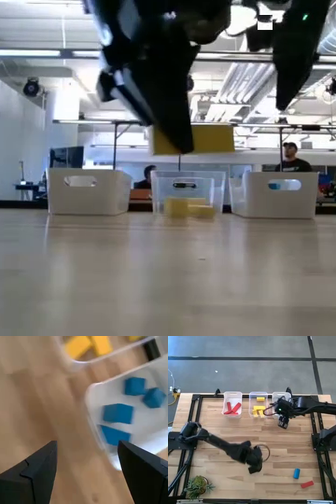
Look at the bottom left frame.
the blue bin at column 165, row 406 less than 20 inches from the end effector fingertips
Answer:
yes
